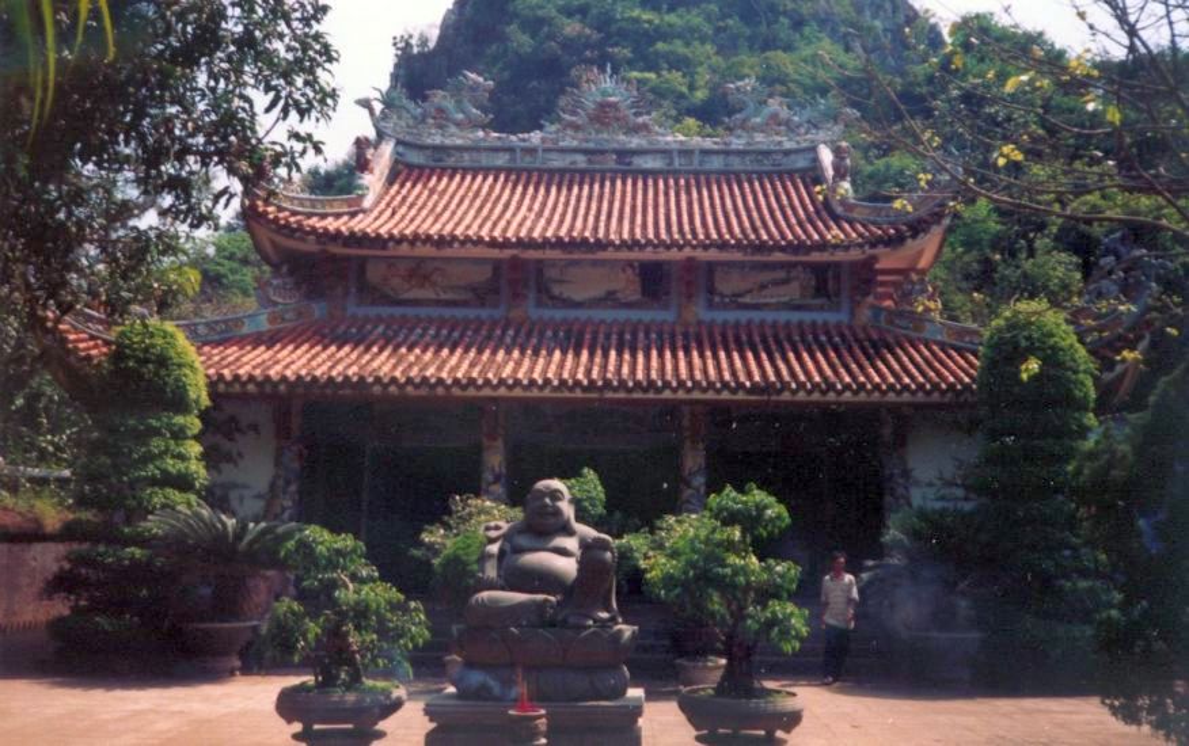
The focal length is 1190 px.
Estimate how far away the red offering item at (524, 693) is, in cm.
661.9
